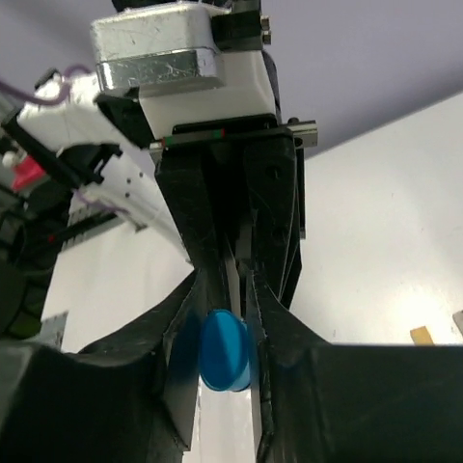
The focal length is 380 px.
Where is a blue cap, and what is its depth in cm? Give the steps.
Location: (225, 342)
Endpoints: (224, 310), (224, 390)
Apparent size = 390 - 310 = 80 px
Physical size ≈ 2.5 cm
Distance from the camera = focal length · physical size / apparent size = 380 · 2.5 / 80 = 11.9 cm
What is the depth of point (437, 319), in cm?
52.1
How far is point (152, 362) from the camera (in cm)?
6.0
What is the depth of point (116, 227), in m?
1.004
